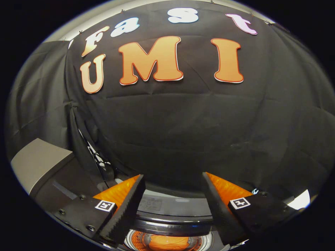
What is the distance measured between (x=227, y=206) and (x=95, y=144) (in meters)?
1.235

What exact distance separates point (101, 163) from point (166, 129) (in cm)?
92.2

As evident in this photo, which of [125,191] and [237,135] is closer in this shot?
[125,191]

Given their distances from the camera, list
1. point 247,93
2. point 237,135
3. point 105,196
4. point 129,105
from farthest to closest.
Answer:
point 129,105
point 237,135
point 247,93
point 105,196

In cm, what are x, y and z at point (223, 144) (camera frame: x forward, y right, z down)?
(61.4, 32.8, 13.1)

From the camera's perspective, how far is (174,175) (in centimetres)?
84.0

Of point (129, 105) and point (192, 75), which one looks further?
point (129, 105)

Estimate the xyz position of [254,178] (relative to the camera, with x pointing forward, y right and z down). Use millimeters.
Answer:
(632, 710, 502)

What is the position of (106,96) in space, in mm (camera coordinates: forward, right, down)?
(683, -416, -229)

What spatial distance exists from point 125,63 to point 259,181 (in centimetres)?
142.7

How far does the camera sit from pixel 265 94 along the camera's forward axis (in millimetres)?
433

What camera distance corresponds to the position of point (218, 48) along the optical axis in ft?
1.368

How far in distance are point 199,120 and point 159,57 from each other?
1.470ft

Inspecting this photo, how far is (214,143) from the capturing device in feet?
2.051

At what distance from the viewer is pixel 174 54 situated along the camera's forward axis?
484mm

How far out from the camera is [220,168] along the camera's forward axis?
690 mm

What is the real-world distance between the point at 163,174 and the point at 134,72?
0.882m

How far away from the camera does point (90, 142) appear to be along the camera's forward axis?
94.2cm

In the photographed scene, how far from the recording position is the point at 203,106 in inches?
22.09

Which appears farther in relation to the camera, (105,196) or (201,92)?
(201,92)

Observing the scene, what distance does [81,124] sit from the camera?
0.855 metres

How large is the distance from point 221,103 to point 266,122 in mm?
323

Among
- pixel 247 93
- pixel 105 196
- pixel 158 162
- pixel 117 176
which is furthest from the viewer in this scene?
pixel 117 176
